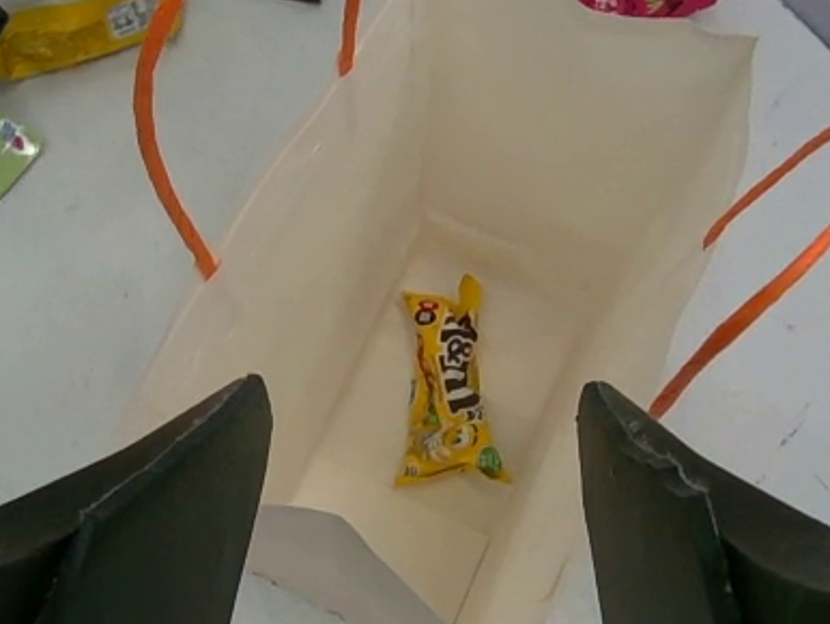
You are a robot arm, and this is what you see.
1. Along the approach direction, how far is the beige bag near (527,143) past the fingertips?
about 19.9 centimeters
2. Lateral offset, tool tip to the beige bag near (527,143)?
3.4 centimeters right
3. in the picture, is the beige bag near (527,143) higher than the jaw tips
yes
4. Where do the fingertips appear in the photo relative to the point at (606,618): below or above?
above
